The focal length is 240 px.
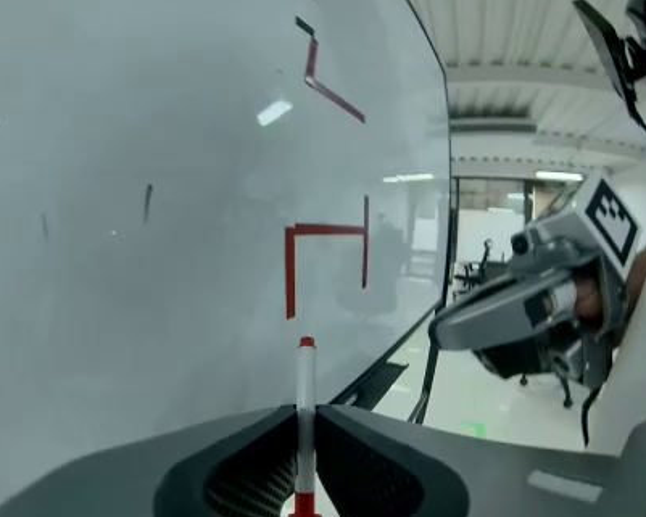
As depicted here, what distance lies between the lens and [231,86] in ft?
0.487

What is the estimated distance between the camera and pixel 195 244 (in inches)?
5.45

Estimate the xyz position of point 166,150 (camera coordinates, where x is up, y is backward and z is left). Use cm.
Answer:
(6.4, -12.0, 8.8)

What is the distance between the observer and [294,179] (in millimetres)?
205

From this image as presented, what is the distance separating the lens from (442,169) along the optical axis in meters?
0.710

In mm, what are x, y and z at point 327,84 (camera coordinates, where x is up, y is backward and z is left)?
(186, -234, -7)

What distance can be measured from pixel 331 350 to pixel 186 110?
262 mm

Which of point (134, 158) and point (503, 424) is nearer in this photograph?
point (134, 158)

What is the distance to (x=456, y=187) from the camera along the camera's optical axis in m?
5.214

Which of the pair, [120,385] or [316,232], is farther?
[316,232]

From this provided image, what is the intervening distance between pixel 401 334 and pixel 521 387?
1787mm

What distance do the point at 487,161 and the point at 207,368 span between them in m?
5.896

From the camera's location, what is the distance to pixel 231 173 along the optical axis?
15.6 centimetres

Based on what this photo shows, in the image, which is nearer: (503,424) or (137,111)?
(137,111)

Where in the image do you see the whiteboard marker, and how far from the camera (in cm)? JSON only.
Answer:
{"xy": [303, 454], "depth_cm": 9.0}

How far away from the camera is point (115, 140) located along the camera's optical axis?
96 millimetres

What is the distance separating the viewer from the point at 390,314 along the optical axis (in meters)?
0.417

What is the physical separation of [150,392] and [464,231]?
6.004m
